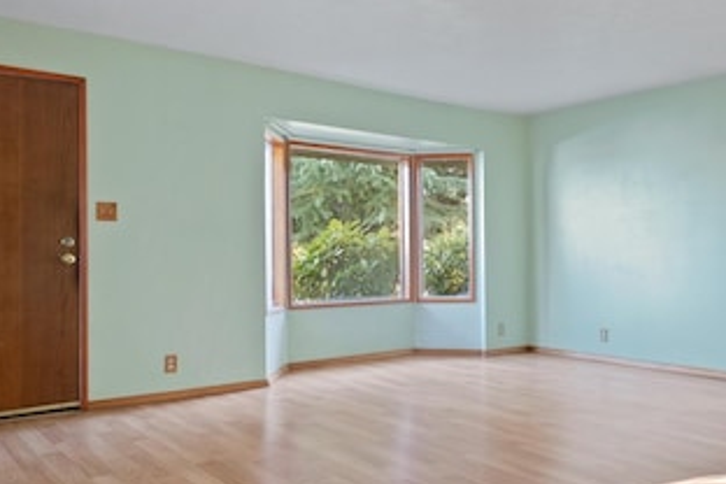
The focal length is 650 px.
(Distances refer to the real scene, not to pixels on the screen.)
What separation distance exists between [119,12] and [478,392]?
3363 millimetres

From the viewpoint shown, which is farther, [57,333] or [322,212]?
[322,212]

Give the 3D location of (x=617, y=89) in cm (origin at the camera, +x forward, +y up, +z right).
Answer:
(539, 133, 224)

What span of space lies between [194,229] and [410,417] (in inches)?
80.6

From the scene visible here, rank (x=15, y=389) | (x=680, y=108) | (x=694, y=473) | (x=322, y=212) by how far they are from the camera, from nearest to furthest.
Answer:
(x=694, y=473) < (x=15, y=389) < (x=680, y=108) < (x=322, y=212)

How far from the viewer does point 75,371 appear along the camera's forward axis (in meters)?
4.43

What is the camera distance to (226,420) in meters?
4.11

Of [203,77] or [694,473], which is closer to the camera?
[694,473]

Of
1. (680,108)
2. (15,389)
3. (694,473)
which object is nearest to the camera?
(694,473)

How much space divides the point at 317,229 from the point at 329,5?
2.73 m

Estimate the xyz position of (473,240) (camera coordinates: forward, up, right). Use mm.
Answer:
(6543, 11, 1162)

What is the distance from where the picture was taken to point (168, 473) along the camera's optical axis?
311 cm

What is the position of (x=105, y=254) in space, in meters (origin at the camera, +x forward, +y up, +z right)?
(4.51, -0.09, -1.61)

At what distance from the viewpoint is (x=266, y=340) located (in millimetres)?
5190

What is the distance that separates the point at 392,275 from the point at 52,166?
325cm

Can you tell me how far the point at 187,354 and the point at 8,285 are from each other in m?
1.16

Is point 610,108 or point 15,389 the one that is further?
point 610,108

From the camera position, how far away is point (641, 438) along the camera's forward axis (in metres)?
3.27

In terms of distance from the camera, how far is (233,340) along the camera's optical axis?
499 centimetres

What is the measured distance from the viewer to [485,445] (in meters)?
3.31

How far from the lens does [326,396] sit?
4.73 meters

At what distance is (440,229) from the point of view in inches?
262

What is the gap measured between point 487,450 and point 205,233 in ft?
8.61
